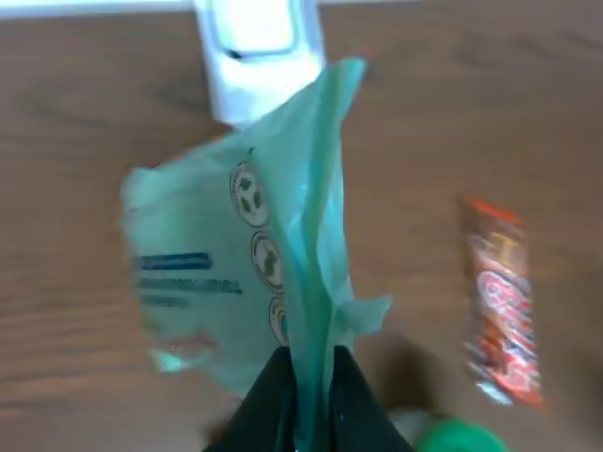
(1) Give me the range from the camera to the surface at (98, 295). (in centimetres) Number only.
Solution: 31.1
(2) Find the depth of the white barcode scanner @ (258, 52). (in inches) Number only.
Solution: 13.1
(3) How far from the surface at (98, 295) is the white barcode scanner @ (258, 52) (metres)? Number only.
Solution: 0.230
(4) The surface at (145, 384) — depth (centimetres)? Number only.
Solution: 29.8
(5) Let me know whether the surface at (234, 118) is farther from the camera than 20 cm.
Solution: Yes
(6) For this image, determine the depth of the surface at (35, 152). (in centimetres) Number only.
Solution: 33.7
